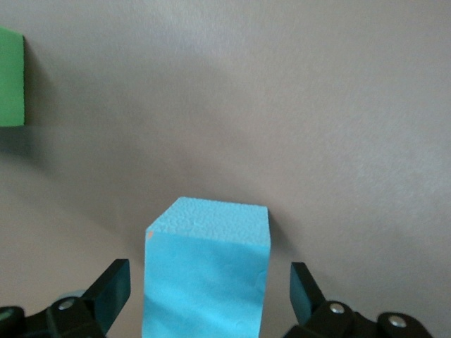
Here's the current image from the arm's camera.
**Question:** Which direction and how far sideways to align the fingertips with the green block at (16, 81)?
a: 5.1 inches right b: 5.1 inches left
**Answer:** b

**Question:** What is the depth gap between the gripper fingertips and the green block at (16, 81), along the approach direction only?
a: 1.9 inches b: 1.0 inches c: 0.5 inches
**Answer:** b

**Question:** distance gripper fingertips→the light blue block at (207, 246)?
a: 2.1 inches b: 9.9 inches c: 21.6 inches d: 4.6 inches
**Answer:** a

